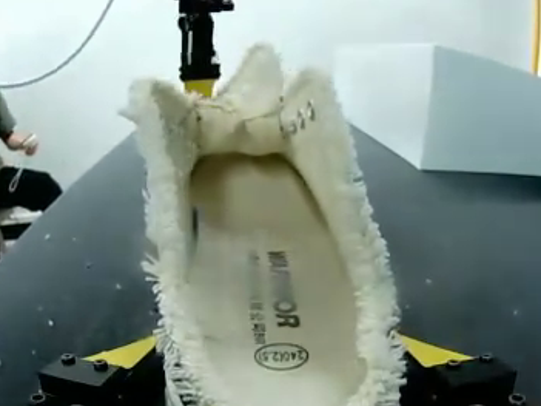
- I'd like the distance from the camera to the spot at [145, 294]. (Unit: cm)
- ~15.6 cm.
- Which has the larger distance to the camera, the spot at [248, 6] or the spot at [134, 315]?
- The spot at [248, 6].
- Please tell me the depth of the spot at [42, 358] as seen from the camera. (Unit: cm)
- ~10.9 cm.
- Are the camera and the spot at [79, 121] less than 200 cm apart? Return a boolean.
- True
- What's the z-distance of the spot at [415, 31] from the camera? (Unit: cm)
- ~133.1 cm.
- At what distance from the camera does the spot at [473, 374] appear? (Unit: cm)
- ~6.4 cm.
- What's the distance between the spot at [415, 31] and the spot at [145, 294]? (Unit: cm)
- ~166.3 cm.
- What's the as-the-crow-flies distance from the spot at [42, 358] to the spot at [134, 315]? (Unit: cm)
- ~5.3 cm.
